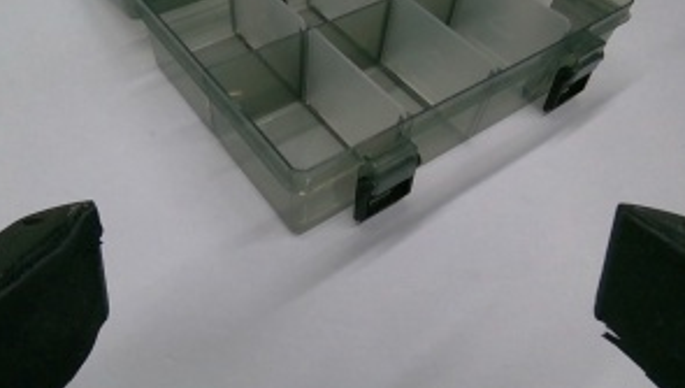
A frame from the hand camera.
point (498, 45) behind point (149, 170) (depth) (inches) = 1.8
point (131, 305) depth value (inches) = 6.9
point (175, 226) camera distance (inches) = 7.7
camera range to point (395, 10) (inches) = 9.3
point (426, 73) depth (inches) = 9.4
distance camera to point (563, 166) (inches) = 9.3
